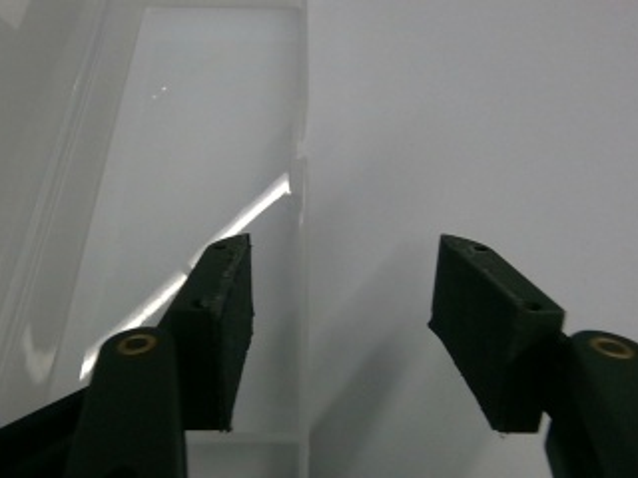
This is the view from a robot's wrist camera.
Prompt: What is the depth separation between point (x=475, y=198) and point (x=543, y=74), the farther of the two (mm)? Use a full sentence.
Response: The offset in depth of point (x=543, y=74) relative to point (x=475, y=198) is 27 mm.

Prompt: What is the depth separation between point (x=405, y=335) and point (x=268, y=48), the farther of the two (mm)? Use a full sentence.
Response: The offset in depth of point (x=268, y=48) relative to point (x=405, y=335) is 50 mm.

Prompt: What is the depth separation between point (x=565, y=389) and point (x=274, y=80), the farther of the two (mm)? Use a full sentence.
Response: The offset in depth of point (x=274, y=80) relative to point (x=565, y=389) is 104 mm.

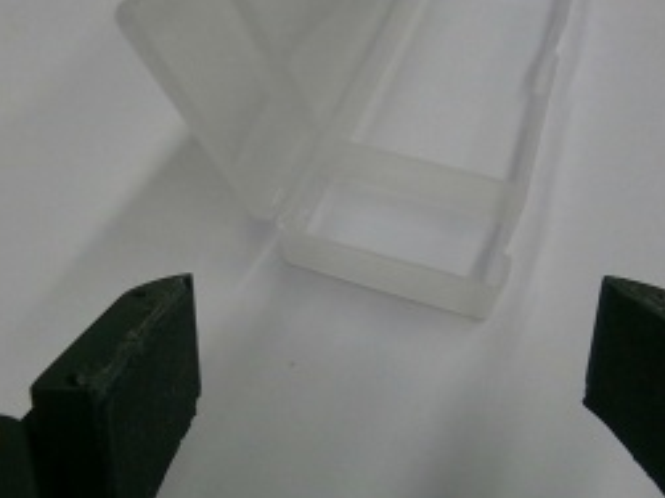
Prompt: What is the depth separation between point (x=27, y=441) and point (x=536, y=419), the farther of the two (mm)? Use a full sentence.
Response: The offset in depth of point (x=536, y=419) relative to point (x=27, y=441) is 96 mm.

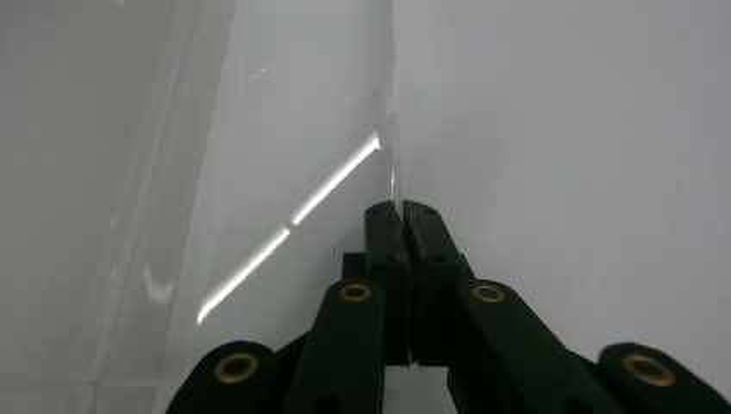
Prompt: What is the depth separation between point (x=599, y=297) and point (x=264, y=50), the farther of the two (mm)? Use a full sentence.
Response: The offset in depth of point (x=264, y=50) relative to point (x=599, y=297) is 49 mm.

